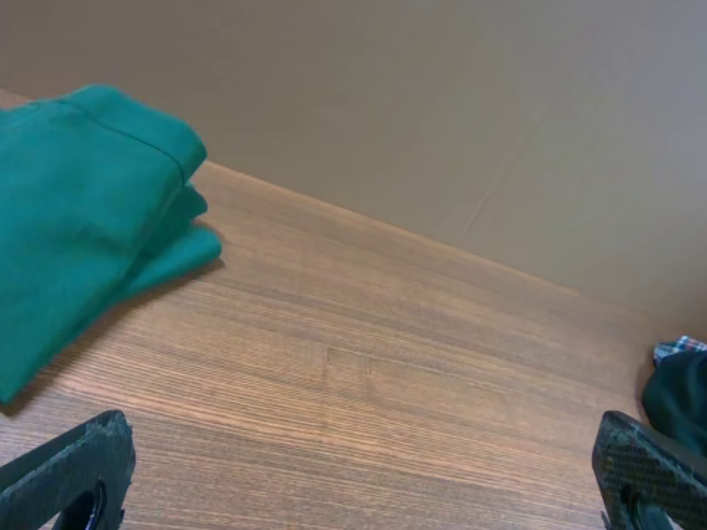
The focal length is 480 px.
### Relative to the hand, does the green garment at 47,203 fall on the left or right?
left

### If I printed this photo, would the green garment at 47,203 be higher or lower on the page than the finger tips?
higher

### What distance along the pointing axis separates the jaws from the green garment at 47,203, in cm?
about 21.3 cm

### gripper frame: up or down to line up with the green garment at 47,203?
down

